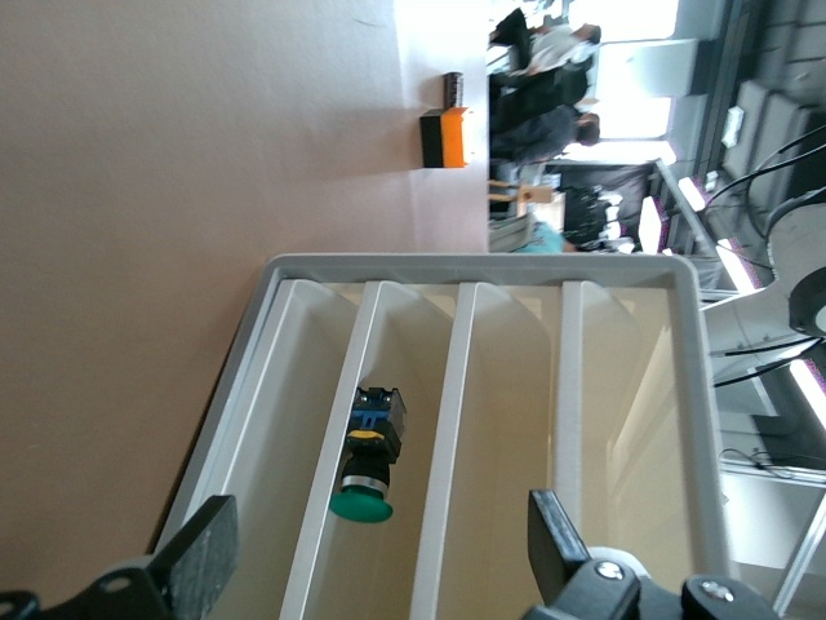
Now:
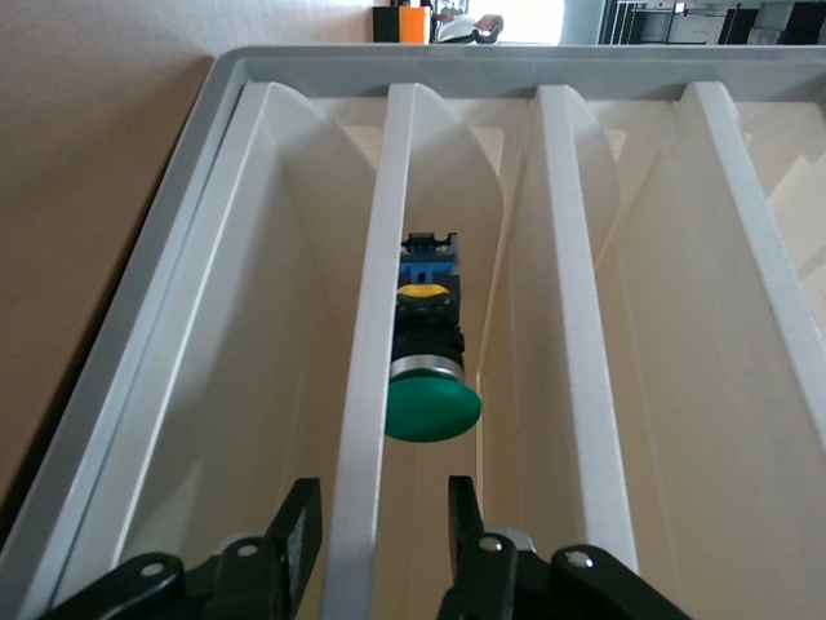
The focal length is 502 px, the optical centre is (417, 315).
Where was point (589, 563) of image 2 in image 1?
on the gripper
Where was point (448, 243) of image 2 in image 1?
[391, 395]
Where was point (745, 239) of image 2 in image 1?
[555, 413]
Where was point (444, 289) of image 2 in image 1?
[377, 434]
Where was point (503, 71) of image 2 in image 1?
[438, 272]
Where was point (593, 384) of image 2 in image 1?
[433, 503]
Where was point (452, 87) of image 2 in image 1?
[410, 277]
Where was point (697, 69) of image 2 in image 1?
[568, 272]
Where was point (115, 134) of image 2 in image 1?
[201, 347]
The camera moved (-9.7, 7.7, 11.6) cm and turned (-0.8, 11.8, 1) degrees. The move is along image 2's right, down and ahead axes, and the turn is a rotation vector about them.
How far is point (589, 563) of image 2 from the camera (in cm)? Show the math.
In image 1: it moves with the camera, so can't triangulate
Depth by eye ≈ 10.5 cm
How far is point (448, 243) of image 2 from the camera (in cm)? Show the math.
In image 1: (391, 395)
Lens distortion: small
Without the rotation = (391, 395) rotated by (0.8, -11.8, -1) degrees = (286, 392)
Disparity in x = 286 - 448 = -162 px
Pixels from centre = 286 - 417 = -131 px
Depth = (focal length * move right - pixels from centre * move ahead) / disparity = (502 * (-9.7) - (-131) * 11.6) / (-162) = (-4869.4 - (-1519.6)) / (-162) = -3349.8 / (-162) = 20.7 cm
